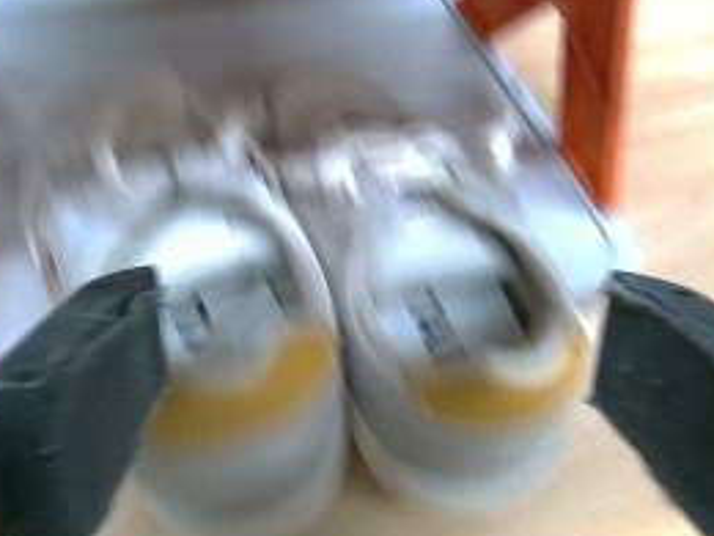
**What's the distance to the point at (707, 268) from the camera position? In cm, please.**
25.1 cm.

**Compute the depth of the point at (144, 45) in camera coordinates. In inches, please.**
10.4 in.

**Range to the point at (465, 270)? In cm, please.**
14.6 cm.

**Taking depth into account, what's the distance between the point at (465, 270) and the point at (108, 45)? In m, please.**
0.205 m.

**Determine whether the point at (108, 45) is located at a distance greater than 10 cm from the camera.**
Yes.

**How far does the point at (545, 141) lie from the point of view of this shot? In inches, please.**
10.2 in.

